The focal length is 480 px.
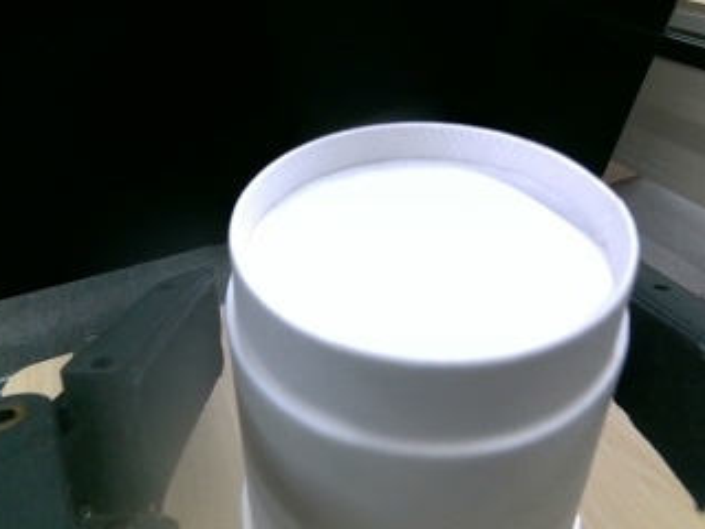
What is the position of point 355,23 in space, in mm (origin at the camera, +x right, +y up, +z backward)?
(7, 520, -1027)

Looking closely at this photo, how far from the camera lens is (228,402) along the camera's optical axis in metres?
0.450

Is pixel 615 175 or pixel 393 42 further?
pixel 615 175

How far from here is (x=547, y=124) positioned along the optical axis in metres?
1.174

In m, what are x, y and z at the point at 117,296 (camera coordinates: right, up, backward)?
(-0.761, -0.104, -1.565)

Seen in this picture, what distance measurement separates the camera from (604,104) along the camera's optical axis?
115.5 centimetres

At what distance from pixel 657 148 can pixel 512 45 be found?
0.670 m

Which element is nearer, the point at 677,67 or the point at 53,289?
the point at 677,67

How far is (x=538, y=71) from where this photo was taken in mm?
1084

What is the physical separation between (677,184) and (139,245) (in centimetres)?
154.4

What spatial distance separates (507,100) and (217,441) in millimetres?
1018

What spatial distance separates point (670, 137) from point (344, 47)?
0.986m

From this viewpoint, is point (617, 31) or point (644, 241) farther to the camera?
point (644, 241)

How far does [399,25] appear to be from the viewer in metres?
1.034

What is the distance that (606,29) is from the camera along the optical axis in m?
1.034

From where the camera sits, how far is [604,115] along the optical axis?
1.178 m

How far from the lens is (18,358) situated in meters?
1.376

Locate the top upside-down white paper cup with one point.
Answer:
(426, 331)
